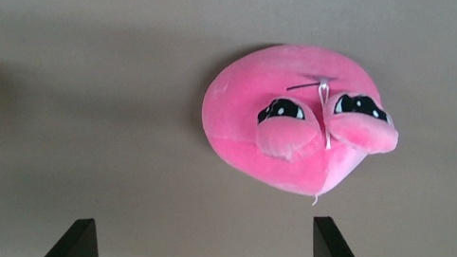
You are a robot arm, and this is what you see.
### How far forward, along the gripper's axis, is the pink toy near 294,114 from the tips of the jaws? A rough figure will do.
0.12 metres

